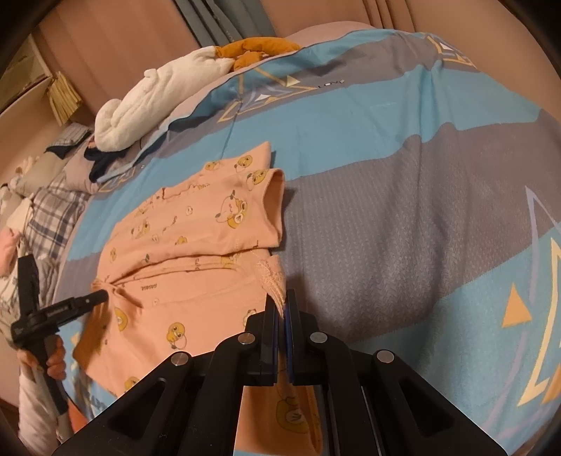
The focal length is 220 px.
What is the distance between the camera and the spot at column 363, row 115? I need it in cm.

Around 24.9 cm.

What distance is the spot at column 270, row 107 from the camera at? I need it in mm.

The depth is 381 mm.

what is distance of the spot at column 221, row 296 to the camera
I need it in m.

Somewhere near 0.161 m.

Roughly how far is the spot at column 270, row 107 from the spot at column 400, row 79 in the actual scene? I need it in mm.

Roughly 271 mm in a straight line.

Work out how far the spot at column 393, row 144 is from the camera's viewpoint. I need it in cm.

About 19.4 cm.

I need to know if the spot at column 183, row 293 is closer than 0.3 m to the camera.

yes

